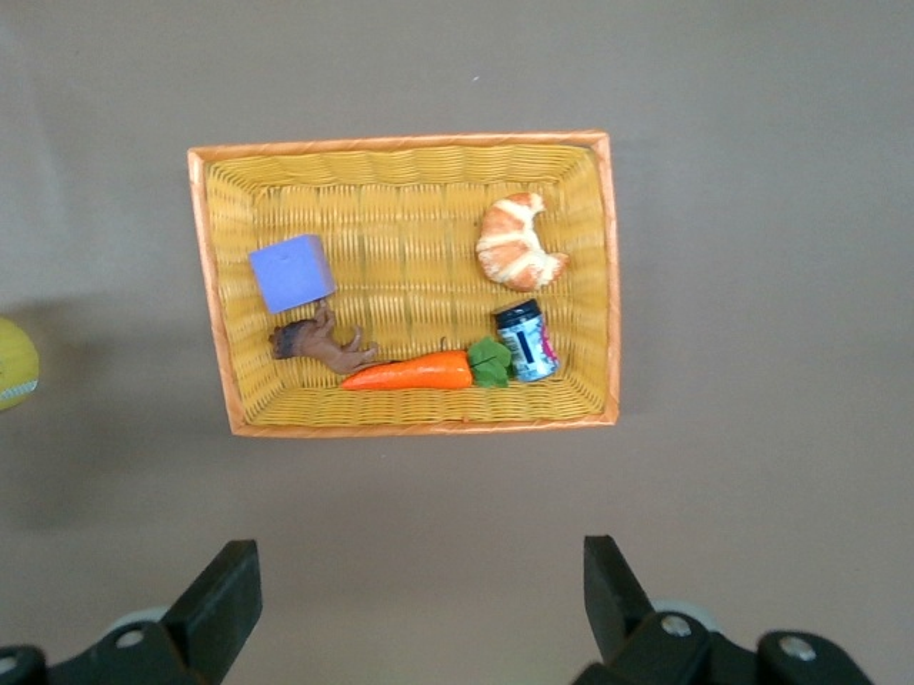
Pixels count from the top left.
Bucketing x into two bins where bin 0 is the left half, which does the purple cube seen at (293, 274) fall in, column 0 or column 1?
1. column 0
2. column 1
1
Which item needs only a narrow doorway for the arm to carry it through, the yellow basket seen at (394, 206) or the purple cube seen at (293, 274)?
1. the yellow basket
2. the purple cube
2
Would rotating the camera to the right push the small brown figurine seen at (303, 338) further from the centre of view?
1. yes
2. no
1
